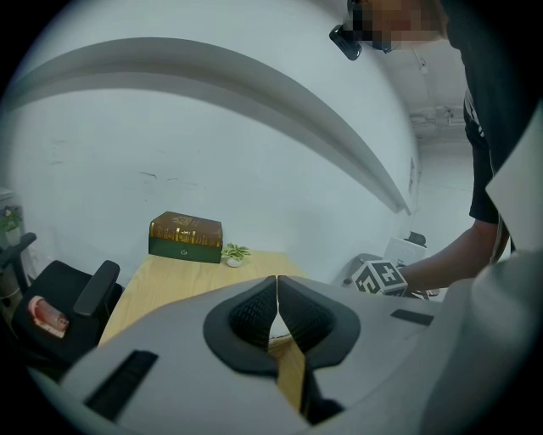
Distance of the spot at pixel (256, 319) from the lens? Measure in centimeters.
The spot at pixel (256, 319) sits about 7.4 centimeters away.

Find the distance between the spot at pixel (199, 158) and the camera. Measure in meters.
About 0.433 meters.

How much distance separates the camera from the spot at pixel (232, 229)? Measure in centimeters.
I'd say 55.5 centimeters.

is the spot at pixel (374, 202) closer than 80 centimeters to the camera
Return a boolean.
False

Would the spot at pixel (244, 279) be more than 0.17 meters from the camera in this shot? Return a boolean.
True

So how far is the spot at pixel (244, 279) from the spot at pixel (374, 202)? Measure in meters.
Close to 1.434 meters.

